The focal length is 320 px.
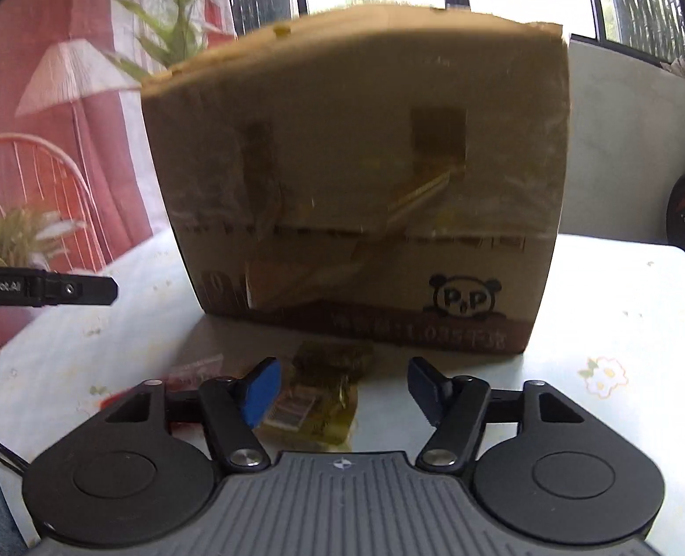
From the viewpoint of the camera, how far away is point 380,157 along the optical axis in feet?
0.560

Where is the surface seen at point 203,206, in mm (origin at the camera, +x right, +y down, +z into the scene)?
(-107, -55, 233)

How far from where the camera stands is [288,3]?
1.236m

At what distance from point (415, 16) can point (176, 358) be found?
0.301 meters

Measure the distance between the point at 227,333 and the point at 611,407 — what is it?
1.031 feet

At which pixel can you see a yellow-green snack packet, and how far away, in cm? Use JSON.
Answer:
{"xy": [318, 397], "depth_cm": 20.2}

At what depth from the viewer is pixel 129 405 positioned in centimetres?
7.0

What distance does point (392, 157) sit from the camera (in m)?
0.168

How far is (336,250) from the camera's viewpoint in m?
0.208

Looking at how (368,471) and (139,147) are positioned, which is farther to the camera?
(139,147)

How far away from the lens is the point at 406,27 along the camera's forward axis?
0.126 meters

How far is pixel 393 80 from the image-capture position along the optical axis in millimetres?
144

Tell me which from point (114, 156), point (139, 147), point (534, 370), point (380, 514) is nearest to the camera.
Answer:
point (380, 514)

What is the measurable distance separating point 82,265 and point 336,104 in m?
0.549

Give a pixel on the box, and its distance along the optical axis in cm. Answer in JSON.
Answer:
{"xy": [358, 178], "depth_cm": 18.1}

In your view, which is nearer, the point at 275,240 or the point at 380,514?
the point at 380,514

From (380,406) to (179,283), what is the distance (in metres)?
0.297

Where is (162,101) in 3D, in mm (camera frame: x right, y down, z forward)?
(-134, -132, 191)

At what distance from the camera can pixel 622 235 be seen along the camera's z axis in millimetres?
1228
